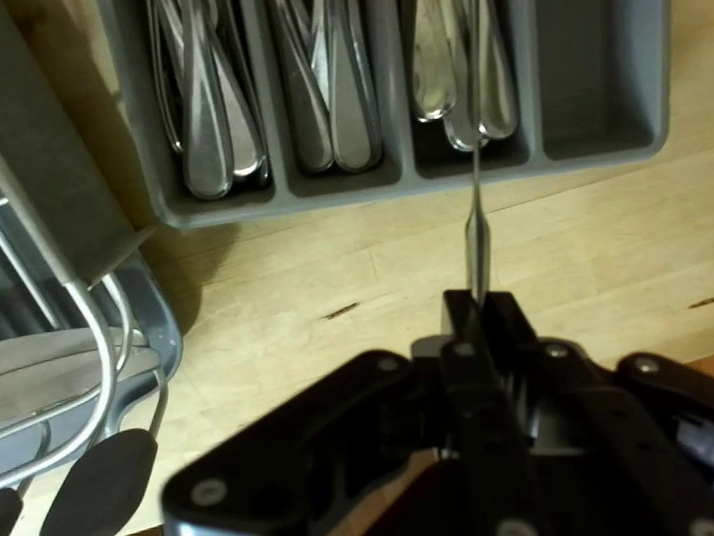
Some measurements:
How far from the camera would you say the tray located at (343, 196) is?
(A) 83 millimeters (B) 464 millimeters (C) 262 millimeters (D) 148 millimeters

(C)

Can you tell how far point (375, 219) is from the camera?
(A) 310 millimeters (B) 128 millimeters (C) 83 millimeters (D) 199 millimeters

(A)

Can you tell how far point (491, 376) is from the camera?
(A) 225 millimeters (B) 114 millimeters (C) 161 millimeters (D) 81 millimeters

(B)

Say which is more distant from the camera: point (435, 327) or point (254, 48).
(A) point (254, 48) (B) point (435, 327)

(B)

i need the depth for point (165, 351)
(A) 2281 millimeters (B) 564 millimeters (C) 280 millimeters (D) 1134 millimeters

(C)

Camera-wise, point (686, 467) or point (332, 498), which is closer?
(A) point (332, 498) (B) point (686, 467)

(B)

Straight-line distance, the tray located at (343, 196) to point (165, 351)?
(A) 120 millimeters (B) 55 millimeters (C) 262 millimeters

(A)

